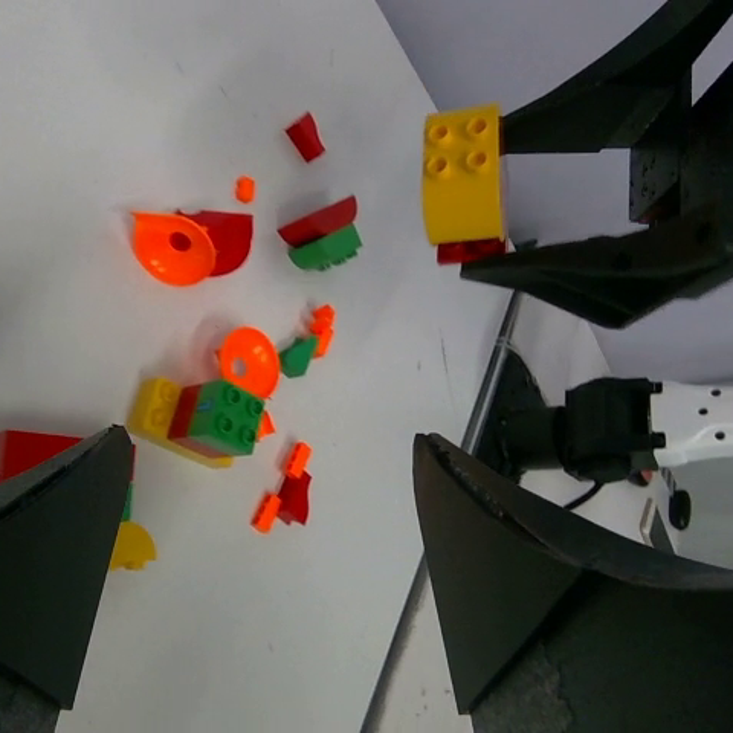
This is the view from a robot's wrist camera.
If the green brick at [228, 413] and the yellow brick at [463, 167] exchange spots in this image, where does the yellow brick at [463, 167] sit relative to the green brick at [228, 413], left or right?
left
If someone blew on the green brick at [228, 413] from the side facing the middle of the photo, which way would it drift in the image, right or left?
left
